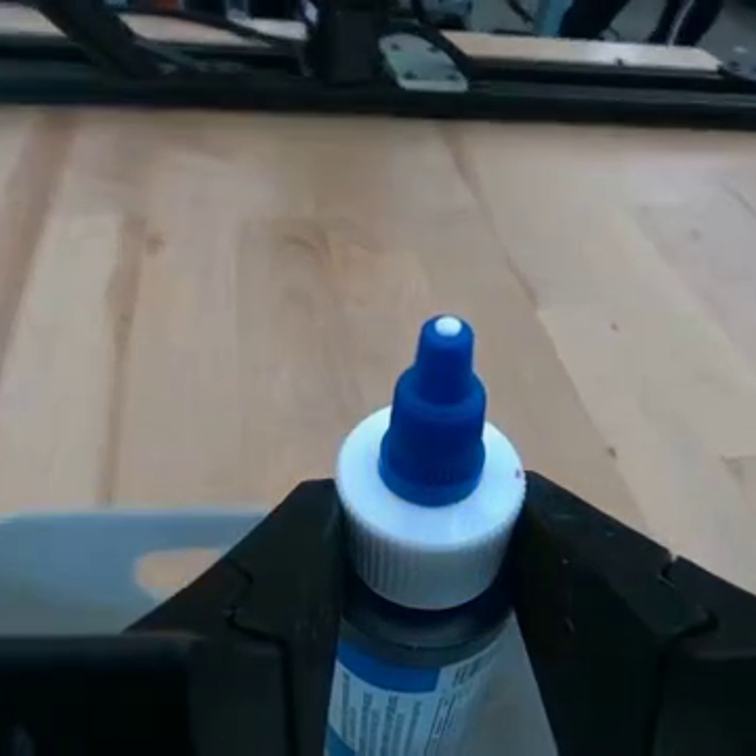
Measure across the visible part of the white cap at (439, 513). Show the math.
Actual size ~ 2.3 cm
Endpoints: (341, 499), (512, 524)
Size in the image = sqrt((512 - 341)**2 + (524 - 499)**2) = 173 px
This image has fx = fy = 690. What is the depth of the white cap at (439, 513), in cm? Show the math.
Depth = focal length * actual size / size in the image = 690 * 2.3 / 173 = 9.2 cm
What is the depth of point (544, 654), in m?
0.088
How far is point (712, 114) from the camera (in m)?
0.513
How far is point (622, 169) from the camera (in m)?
0.450
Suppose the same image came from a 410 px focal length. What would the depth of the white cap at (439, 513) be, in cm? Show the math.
Depth = focal length * actual size / size in the image = 410 * 2.3 / 173 = 5.5 cm
